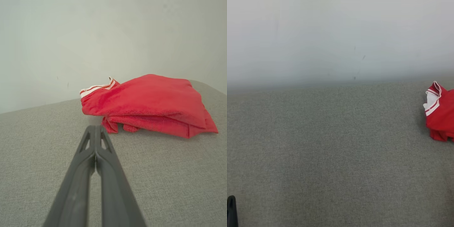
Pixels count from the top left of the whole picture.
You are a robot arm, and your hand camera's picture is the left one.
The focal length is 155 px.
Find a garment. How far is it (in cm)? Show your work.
Pixel: (151, 104)
Endpoints: (81, 100), (205, 108)
Size in pixels = sqrt((205 - 81)^2 + (108 - 100)^2) = 124 px
Actual size: about 20.8 cm
Depth = focal length * actual size / size in pixels = 155 * 20.8 / 124 = 26.0 cm
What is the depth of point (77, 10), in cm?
47.3
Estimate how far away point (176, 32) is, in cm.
51.8
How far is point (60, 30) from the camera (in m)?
0.498
